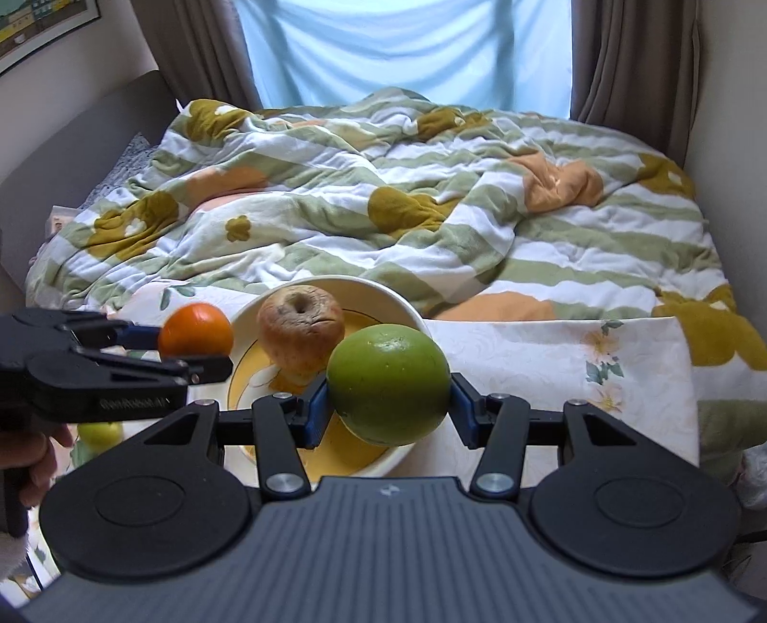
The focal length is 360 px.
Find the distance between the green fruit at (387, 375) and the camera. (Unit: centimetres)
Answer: 11.2 centimetres
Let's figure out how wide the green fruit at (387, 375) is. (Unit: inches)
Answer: 1.6 inches
